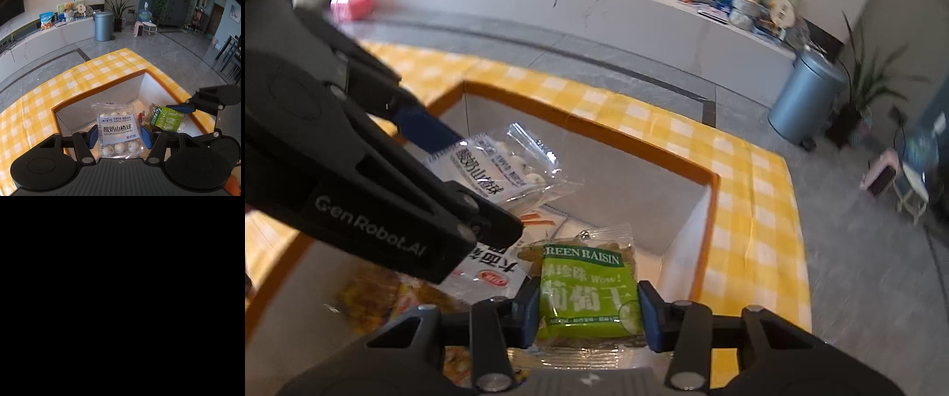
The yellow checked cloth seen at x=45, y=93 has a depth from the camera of 11.8 inches.
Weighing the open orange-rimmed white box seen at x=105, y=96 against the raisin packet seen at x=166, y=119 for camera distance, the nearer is the raisin packet.
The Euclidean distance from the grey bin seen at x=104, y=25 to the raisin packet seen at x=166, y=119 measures 55.4 inches.
